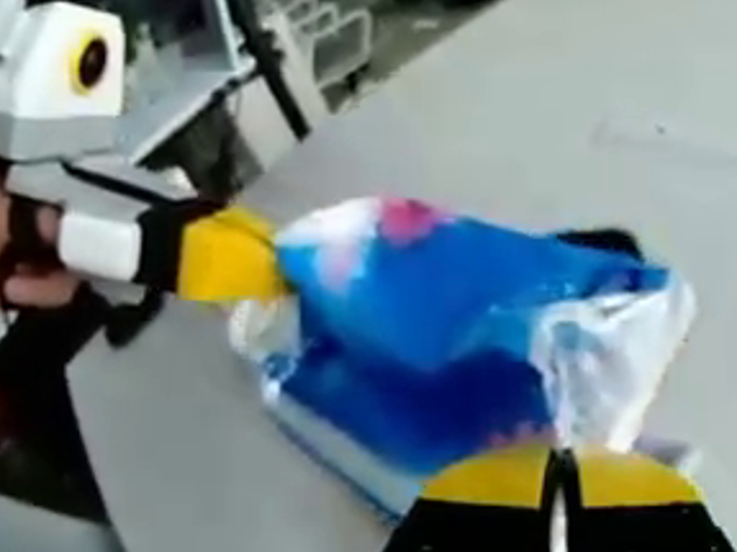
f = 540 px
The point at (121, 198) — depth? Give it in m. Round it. Roughly 0.20 meters.
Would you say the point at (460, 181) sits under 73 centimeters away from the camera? Yes.
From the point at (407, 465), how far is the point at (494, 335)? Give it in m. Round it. Roughly 0.05 meters.
